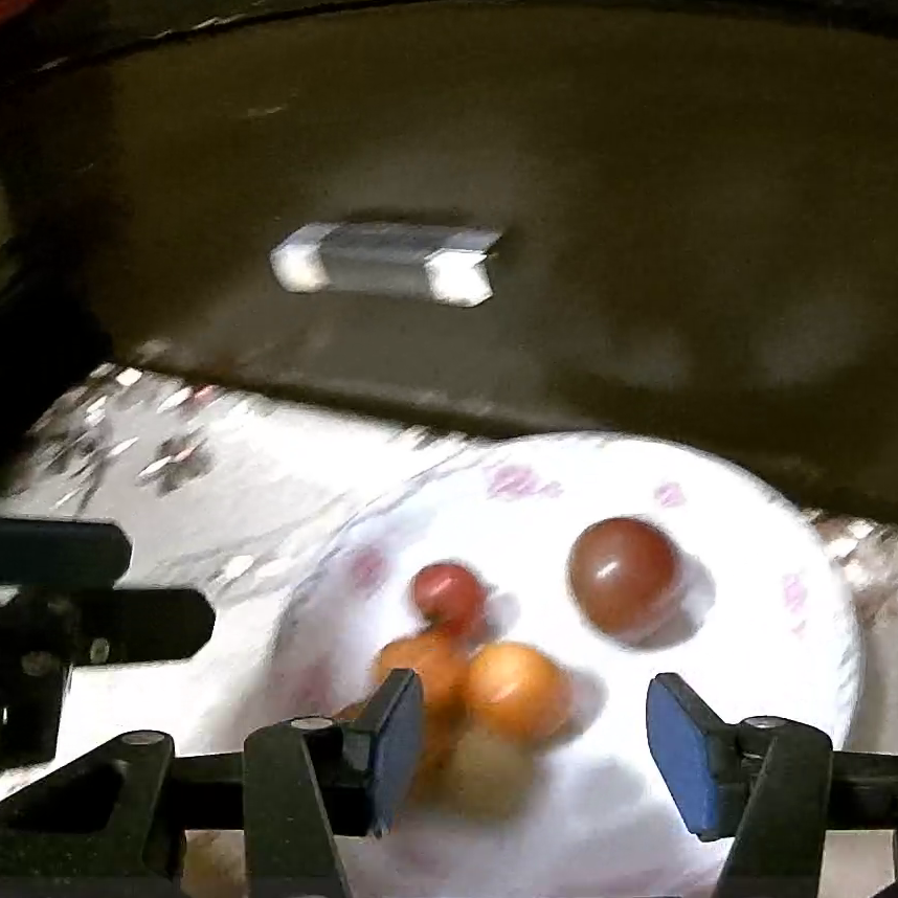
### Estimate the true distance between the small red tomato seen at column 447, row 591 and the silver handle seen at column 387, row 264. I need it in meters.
0.119 meters

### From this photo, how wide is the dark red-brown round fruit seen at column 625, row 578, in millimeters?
38 millimeters

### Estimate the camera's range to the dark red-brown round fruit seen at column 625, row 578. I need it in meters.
0.229 meters

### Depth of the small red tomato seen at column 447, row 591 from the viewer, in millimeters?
246 millimeters

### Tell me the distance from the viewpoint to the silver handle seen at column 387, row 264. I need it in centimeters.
26.8 centimeters

